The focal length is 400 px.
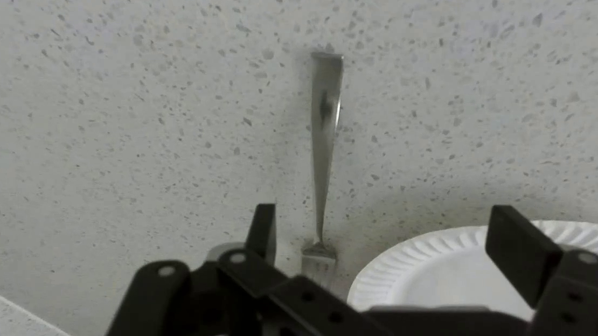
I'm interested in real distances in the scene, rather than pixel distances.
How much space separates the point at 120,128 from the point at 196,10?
0.098 metres

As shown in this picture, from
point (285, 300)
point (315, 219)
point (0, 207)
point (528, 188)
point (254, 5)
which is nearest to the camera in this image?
point (285, 300)

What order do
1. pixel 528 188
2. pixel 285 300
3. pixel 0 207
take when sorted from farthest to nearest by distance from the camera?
pixel 0 207 > pixel 528 188 > pixel 285 300

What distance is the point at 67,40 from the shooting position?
0.729 ft

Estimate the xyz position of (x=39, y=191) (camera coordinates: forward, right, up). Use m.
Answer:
(0.304, -0.198, -0.018)

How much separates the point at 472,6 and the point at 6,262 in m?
0.434

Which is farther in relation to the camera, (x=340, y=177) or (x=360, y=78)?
(x=340, y=177)

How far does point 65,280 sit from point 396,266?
30.9 cm

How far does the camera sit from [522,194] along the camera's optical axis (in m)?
0.227

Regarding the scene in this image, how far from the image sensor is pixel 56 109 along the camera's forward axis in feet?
0.830

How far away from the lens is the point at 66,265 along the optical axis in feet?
1.179

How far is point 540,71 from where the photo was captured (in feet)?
0.606

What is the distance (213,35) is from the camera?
204 mm

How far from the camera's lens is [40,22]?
0.718 feet

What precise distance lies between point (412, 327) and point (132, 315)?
0.063m

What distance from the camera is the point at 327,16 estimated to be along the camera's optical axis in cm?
18.8

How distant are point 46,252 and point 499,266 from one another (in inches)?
14.30

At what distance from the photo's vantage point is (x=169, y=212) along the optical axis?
0.291 metres

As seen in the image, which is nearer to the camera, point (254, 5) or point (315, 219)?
point (254, 5)

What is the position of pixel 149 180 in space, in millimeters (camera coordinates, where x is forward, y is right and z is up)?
(275, -103, -8)

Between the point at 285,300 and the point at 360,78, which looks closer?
the point at 285,300

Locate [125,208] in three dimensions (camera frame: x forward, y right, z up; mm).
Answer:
(296, -129, -30)

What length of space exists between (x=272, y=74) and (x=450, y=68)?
0.090 metres
